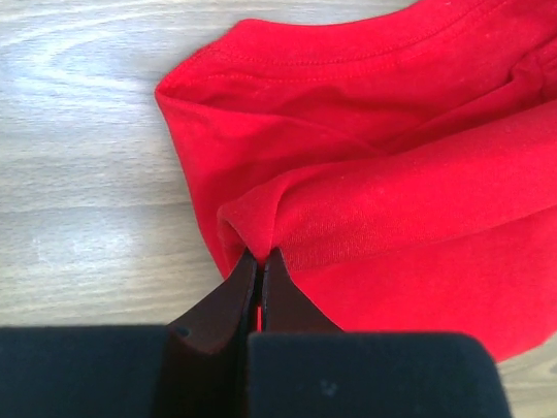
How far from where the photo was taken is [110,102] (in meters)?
0.179

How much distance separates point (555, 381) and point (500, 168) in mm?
222

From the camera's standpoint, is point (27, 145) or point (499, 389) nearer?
point (499, 389)

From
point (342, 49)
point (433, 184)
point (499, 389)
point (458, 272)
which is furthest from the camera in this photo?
point (458, 272)

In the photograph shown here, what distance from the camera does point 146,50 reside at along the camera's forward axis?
17.6 centimetres

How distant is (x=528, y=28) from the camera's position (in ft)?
0.676

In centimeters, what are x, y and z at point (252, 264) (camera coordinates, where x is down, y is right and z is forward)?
(1.7, -0.8, 12.5)

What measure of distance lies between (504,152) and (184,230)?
0.494 feet

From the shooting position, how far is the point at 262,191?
0.163m

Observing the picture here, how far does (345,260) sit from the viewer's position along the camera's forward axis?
170 mm

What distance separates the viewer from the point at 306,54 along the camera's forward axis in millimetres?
187

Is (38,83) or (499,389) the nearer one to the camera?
(499,389)

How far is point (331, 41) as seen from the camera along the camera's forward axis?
189 mm

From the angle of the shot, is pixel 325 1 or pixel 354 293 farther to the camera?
pixel 354 293

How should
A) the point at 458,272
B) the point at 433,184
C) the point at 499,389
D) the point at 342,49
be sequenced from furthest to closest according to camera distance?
1. the point at 458,272
2. the point at 342,49
3. the point at 433,184
4. the point at 499,389

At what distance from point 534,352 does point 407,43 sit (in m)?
0.232

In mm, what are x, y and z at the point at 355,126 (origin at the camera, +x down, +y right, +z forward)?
(-41, 39, 202)

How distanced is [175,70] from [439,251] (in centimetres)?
15.8

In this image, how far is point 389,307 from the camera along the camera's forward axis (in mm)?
214

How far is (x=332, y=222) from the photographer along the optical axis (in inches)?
6.40

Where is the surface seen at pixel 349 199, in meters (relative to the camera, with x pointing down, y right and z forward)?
(-0.004, 0.029, 0.165)

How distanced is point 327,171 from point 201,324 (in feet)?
0.377

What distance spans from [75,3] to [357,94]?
0.427 feet
